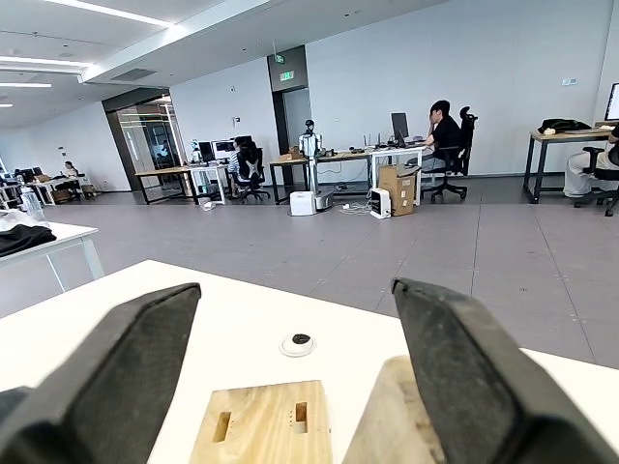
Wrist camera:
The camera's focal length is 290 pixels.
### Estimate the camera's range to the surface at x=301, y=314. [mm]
511

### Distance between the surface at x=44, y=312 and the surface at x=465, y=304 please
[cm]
89

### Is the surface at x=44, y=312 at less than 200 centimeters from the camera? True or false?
True.

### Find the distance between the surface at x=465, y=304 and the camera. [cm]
7

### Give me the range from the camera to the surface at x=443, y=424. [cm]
7

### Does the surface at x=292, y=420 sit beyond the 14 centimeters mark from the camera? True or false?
True.

